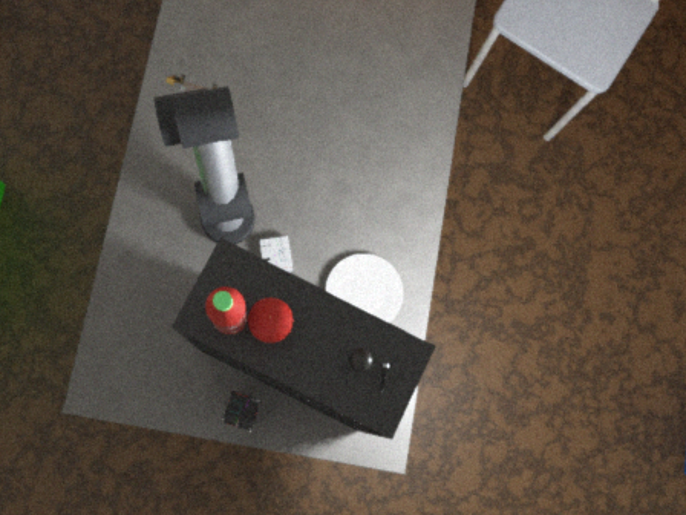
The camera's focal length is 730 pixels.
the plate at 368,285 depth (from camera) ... 6 feet
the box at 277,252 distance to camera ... 6 feet
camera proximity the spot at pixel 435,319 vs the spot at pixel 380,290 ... The spot at pixel 380,290
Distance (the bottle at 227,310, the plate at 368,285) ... 3 feet
